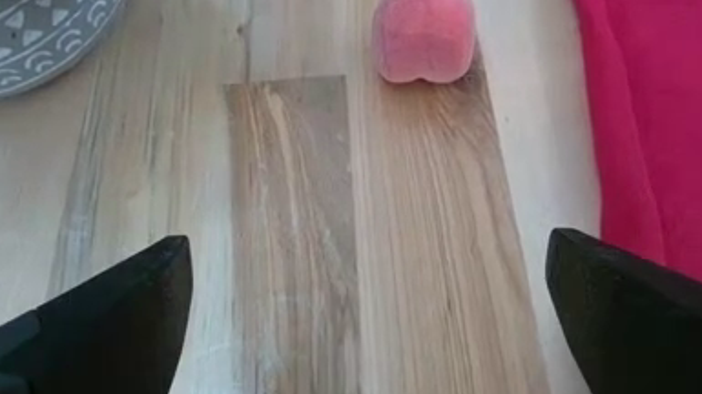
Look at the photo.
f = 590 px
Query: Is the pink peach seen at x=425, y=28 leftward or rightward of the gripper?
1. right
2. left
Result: 1
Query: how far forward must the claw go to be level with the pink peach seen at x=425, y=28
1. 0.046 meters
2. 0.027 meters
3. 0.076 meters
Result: 3
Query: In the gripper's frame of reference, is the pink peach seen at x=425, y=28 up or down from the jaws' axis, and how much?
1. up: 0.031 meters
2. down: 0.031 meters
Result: 1
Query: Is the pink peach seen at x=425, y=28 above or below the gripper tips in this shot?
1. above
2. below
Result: 1
